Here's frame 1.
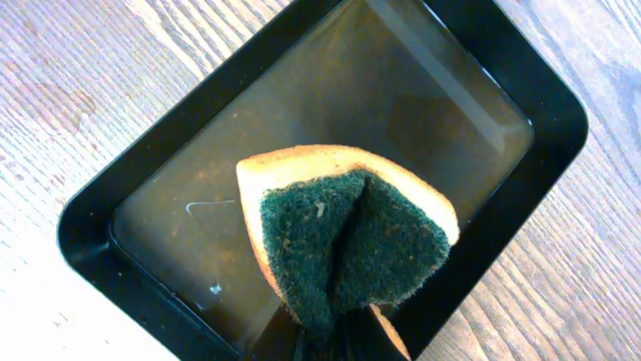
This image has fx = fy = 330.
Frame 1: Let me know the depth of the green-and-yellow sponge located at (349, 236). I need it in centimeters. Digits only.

7.7

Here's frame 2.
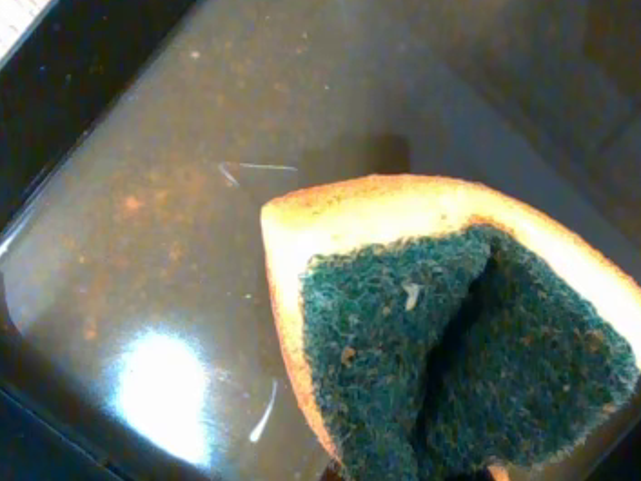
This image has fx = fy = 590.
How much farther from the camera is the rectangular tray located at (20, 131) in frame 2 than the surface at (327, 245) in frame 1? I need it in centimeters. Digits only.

6.8

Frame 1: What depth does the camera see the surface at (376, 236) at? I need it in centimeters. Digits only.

7.5

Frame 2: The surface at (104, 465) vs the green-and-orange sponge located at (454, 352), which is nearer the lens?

green-and-orange sponge located at (454, 352)

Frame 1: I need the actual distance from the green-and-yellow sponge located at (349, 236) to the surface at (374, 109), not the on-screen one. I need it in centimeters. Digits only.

16.1

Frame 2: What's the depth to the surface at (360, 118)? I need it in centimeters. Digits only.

15.9

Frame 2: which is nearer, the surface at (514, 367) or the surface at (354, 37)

surface at (514, 367)

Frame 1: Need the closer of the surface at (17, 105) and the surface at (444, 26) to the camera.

surface at (17, 105)

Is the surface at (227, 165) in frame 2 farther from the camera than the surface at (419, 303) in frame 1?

no

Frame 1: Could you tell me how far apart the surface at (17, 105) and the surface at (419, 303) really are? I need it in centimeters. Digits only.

26.9

